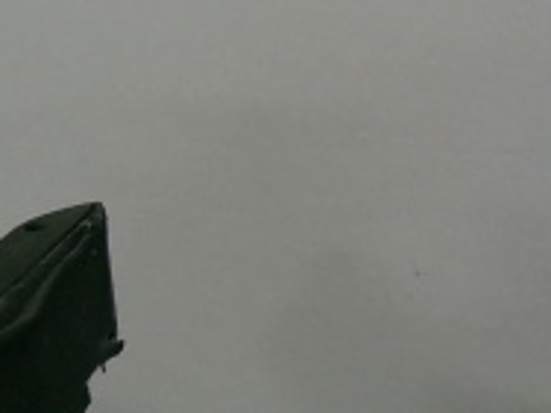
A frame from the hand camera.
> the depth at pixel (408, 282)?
14.6cm
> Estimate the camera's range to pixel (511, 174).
16.0cm
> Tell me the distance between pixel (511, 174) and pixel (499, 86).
3.1cm
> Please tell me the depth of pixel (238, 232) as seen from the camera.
15.6cm
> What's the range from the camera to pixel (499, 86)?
17.7cm
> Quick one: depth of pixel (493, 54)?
18.4cm
